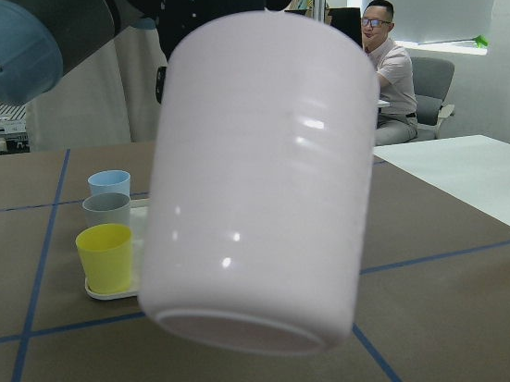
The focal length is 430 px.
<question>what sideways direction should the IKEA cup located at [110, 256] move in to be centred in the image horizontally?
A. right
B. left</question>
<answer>A. right</answer>
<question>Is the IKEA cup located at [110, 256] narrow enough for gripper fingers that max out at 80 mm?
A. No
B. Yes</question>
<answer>B. Yes</answer>
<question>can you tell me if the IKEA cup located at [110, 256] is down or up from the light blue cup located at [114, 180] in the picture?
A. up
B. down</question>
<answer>B. down</answer>
